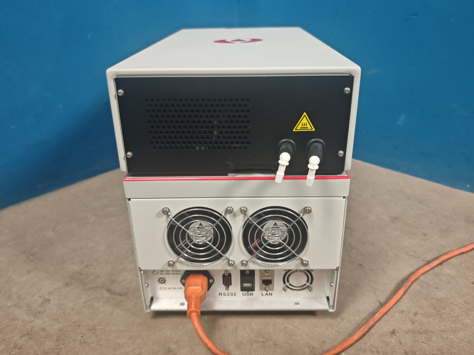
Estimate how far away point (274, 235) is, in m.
0.42
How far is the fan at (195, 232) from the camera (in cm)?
43.9
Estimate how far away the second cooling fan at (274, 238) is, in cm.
43.6
